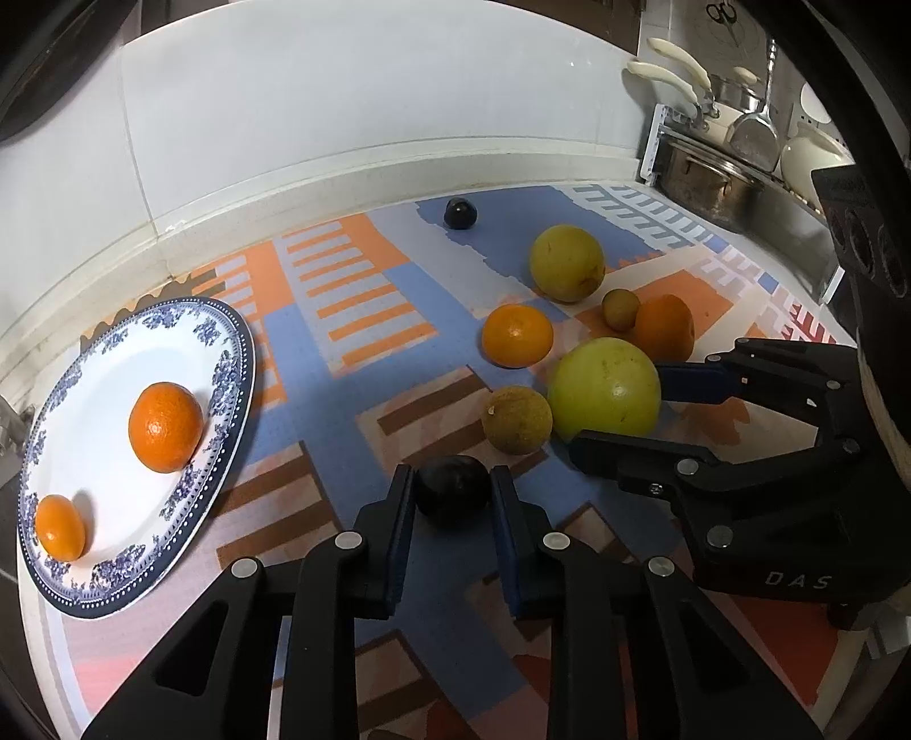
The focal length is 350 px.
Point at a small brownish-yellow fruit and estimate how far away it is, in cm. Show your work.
Position in the image: (517, 420)
Opposite edges: (481, 420), (552, 420)
Apparent size = 552 − 481 = 71 px
Physical size ≈ 2.8 cm
Distance = focal length × physical size / apparent size = 350 × 2.8 / 71 = 13.8 cm
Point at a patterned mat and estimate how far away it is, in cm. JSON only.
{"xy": [364, 432], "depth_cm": 14.7}
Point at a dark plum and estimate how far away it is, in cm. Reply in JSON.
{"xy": [453, 489], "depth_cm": 10.7}
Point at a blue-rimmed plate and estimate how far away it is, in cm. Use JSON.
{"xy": [228, 364], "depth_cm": 15.5}
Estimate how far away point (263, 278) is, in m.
0.226
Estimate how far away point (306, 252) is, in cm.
24.9
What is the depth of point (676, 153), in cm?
39.5
